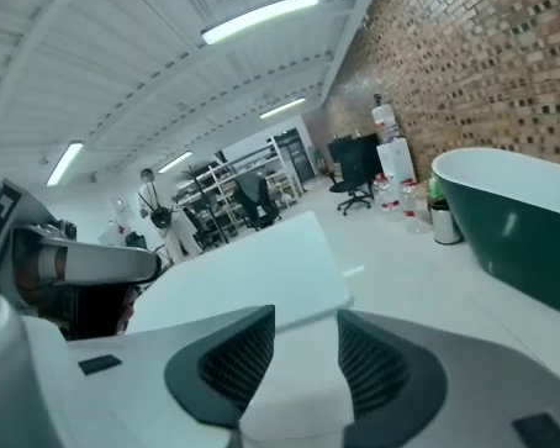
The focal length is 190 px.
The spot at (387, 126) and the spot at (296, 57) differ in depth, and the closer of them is the spot at (387, 126).
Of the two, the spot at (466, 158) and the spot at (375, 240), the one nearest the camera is the spot at (466, 158).
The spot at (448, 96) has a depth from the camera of 96 centimetres.
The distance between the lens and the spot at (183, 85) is 237 centimetres.
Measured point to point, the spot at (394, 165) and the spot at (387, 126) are 48 centimetres apart.
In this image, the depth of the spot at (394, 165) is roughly 185 centimetres.
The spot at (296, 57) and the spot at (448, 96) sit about 280 centimetres from each other.
